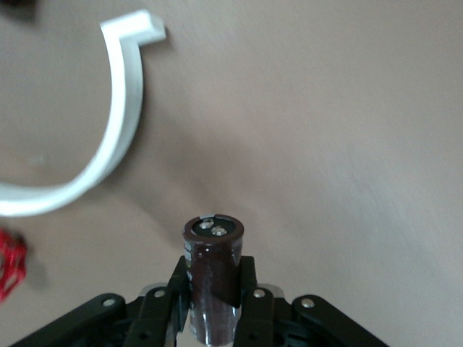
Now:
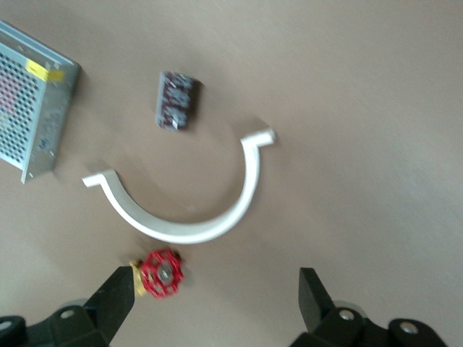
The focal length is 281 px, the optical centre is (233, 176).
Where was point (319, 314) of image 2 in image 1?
on the gripper
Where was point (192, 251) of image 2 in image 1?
[46, 234]
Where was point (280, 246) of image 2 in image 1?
[180, 223]
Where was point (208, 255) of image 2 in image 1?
[70, 239]
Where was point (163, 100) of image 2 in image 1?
out of view
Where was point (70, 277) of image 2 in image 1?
out of view
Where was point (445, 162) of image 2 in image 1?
[419, 90]
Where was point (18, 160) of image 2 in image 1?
out of view
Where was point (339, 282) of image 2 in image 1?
[268, 278]
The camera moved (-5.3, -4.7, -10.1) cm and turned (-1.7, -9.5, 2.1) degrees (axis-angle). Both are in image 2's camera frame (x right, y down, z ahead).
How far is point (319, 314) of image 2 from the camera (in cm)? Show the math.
Match in image 1: it moves with the camera, so can't triangulate
Estimated depth ≈ 11.4 cm
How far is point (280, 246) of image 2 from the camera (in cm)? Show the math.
Match in image 1: (180, 223)
Lens distortion: small
With the camera's turn undone = (180, 223) rotated by (1.7, 9.5, -2.1) degrees = (229, 215)
Disparity in x = 229 − 280 = -51 px
Pixels from centre = 229 − 233 = -4 px
Depth = (focal length × move right − pixels from centre × move ahead) / disparity = (281 × (-5.3) − (-4) × (-10.1)) / (-51) = (-1489.3 − 40.4) / (-51) = -1529.7 / (-51) = 30.0 cm
